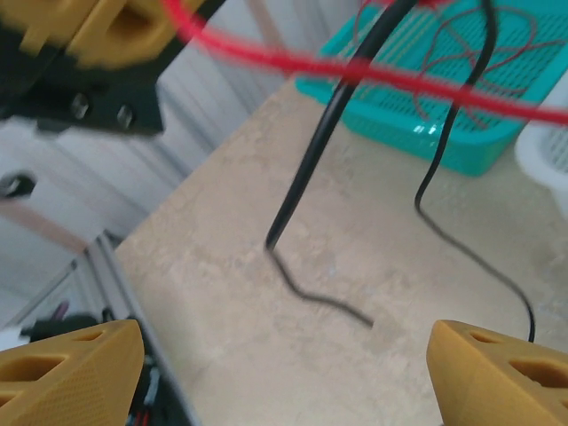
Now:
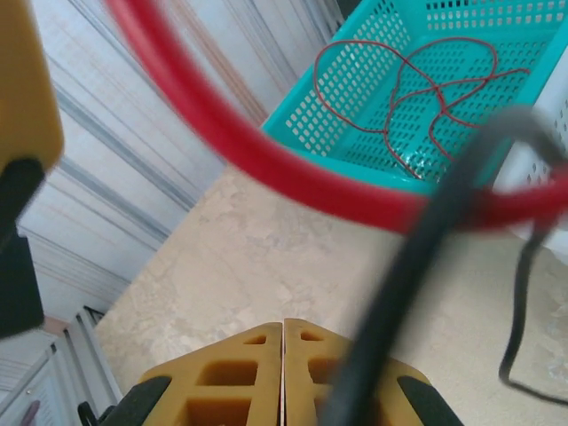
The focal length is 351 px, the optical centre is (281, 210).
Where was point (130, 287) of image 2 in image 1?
[151, 216]
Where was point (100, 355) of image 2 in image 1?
[120, 273]
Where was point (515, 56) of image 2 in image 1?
[553, 30]
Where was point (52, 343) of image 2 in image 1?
[73, 261]
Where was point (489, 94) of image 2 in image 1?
[521, 65]
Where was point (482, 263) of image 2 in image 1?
[491, 216]
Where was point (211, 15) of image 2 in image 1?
out of view
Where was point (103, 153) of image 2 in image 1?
hidden
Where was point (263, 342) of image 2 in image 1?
on the gripper
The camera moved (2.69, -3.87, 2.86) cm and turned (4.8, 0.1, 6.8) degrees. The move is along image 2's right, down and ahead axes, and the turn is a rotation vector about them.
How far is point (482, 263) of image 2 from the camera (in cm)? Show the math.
Same point in image 1: (491, 216)
Lens distortion: small
With the camera's turn undone = (491, 216) rotated by (-4.8, -0.1, -6.8) degrees = (492, 220)
Shift in y = 220 − 263 = -43 px
Pixels from centre = 220 − 210 = 10 px
Depth = (focal length × move down − pixels from centre × move ahead) / shift = (351 × (-3.87) − 10 × 2.86) / (-43) = (-1358.37 − 28.6) / (-43) = -1386.97 / (-43) = 32.3 cm
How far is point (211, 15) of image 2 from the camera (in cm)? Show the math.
Same point in image 1: out of view, so can't triangulate
Depth by eye ≈ 57.8 cm
